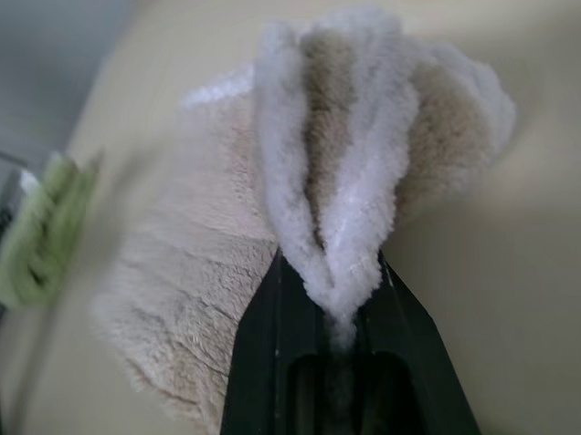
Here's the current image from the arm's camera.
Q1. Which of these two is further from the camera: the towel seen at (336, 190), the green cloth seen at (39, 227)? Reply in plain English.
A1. Of the towel seen at (336, 190) and the green cloth seen at (39, 227), the one sitting further away is the green cloth.

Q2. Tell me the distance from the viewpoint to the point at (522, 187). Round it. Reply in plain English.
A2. The point at (522, 187) lies at roughly 0.08 m from the camera.

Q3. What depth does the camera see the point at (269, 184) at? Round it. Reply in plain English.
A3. From the viewpoint of this photo, the point at (269, 184) is 0.07 m away.

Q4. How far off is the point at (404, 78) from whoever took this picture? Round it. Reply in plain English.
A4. The camera sees the point at (404, 78) at a depth of 0.06 m.

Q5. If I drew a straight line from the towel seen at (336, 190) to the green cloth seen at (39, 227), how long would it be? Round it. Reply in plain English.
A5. Going straight from the towel seen at (336, 190) to the green cloth seen at (39, 227) covers 0.39 m.

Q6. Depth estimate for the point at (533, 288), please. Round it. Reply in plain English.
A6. The z-distance from the camera to the point at (533, 288) is 0.08 m.

